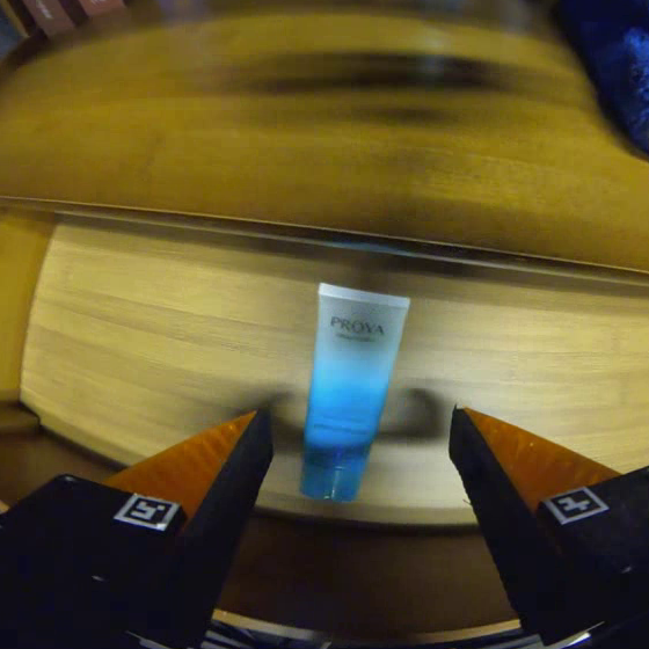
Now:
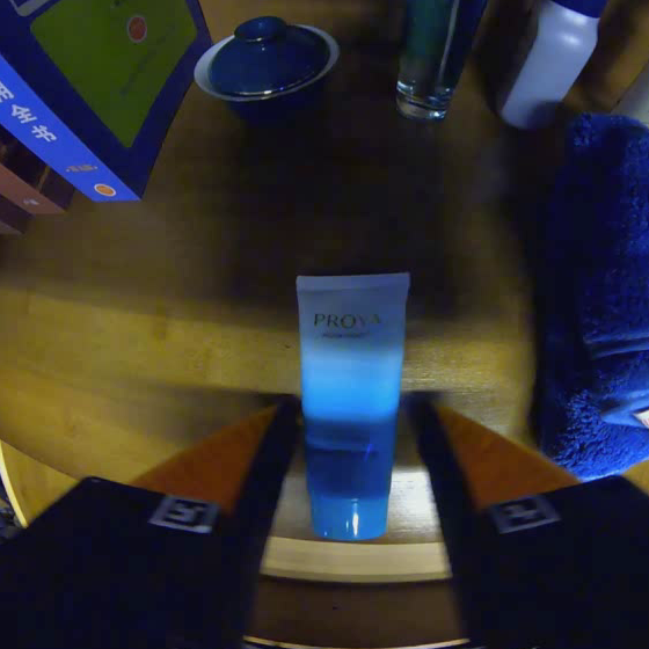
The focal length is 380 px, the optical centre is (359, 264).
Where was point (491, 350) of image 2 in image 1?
[525, 56]
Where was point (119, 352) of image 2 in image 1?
[141, 65]
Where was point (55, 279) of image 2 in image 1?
[99, 46]
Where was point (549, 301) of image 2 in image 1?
[571, 34]
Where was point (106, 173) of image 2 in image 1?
out of view
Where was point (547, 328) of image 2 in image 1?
[575, 48]
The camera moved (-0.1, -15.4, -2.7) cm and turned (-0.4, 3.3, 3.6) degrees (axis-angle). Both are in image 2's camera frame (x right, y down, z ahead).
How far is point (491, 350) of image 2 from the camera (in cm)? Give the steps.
Same point in image 1: (525, 56)
Lens distortion: too large to triangulate
Depth by eye ≈ 16.0 cm
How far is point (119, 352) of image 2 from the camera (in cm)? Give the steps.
Same point in image 1: (141, 65)
Lens distortion: too large to triangulate
Depth by eye ≈ 15.6 cm
